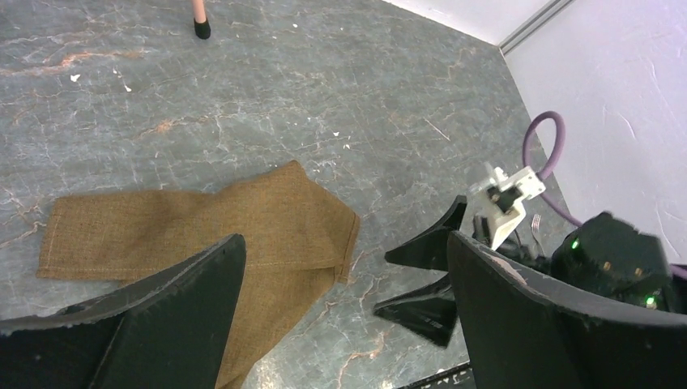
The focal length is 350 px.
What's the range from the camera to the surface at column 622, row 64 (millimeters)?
757 millimeters
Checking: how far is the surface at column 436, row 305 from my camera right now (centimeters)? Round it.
33 centimeters
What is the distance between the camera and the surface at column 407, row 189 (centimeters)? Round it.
56 centimeters
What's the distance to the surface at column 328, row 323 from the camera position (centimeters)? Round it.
40 centimeters
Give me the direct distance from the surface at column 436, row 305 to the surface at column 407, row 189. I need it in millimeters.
255 millimeters
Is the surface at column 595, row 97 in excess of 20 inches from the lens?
yep
